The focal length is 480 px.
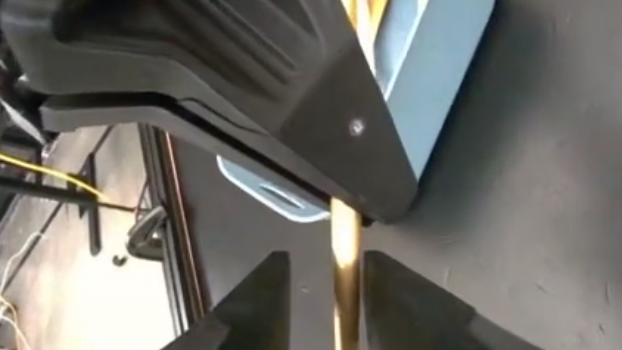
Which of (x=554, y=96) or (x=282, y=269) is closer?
(x=282, y=269)

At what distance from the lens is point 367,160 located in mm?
108

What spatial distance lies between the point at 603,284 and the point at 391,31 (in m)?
0.224

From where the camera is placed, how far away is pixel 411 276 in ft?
0.299

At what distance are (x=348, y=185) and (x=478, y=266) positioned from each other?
0.208m

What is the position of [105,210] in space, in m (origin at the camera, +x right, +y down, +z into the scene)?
(-1.243, 0.213, 2.795)

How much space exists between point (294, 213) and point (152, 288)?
2.098 meters

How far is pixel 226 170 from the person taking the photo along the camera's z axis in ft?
1.131

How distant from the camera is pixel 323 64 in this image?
0.316ft

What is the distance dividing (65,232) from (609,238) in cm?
349.8

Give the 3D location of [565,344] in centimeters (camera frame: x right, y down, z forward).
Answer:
(12.8, 8.6, 24.7)

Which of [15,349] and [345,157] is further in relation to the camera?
[15,349]

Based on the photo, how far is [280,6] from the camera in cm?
9.1

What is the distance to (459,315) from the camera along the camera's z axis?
7.4 cm

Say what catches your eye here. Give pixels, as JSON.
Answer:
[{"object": "gold handle", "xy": [342, 315]}]

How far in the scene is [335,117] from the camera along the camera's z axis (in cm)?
10.1

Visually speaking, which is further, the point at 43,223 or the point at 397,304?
the point at 43,223

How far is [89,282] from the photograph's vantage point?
8.914 ft
